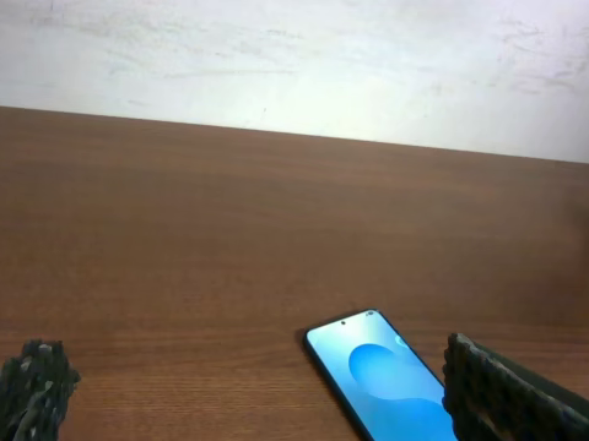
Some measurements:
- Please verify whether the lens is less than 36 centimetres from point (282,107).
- nope
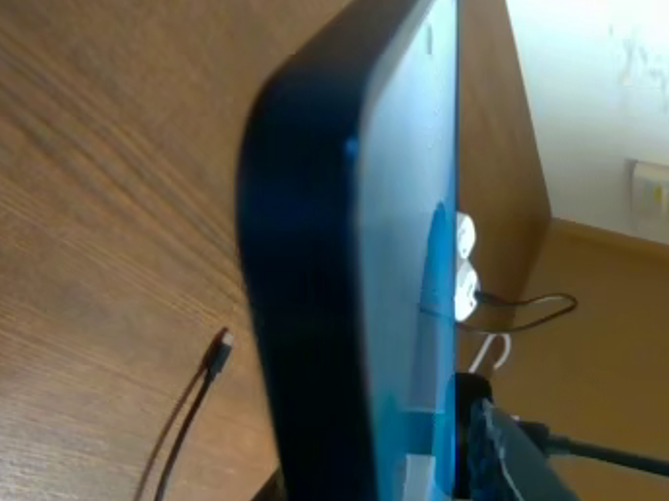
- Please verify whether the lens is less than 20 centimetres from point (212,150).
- nope
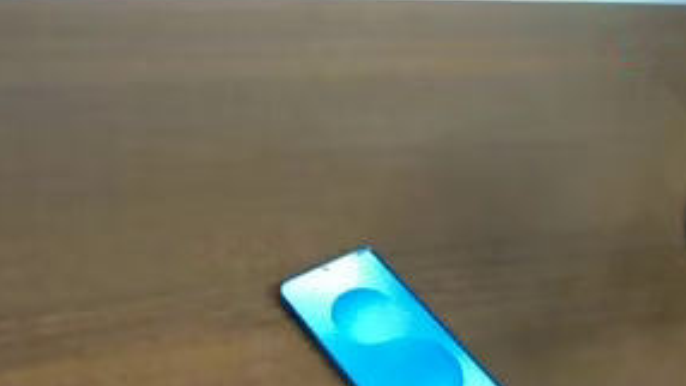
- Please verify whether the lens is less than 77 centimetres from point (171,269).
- yep
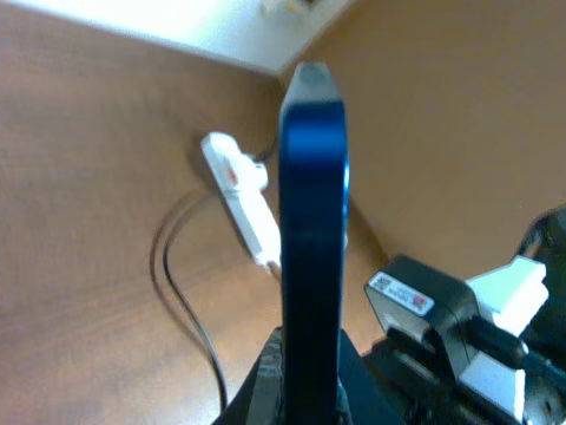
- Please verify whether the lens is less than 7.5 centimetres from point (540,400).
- nope
